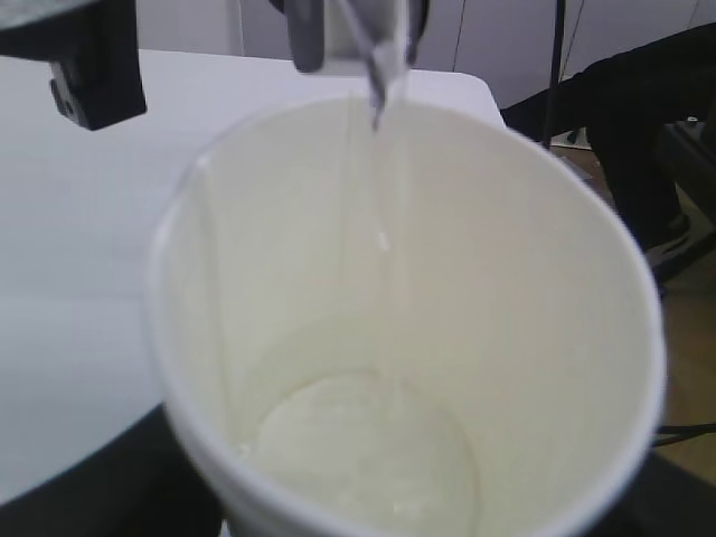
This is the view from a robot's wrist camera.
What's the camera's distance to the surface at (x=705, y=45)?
About 48.5 inches

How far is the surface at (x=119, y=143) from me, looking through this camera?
About 15.0 inches

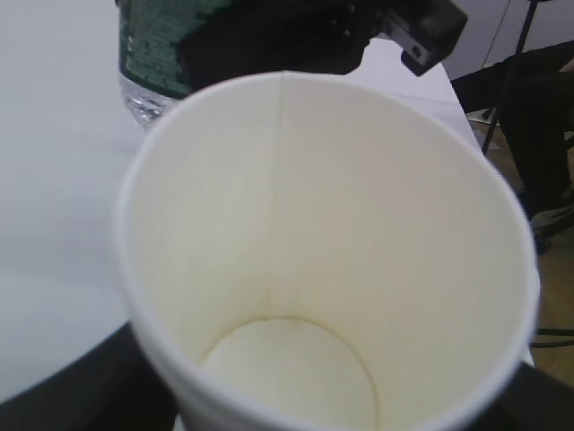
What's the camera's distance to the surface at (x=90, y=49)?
About 16.5 inches

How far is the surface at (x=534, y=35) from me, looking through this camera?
About 71.2 inches

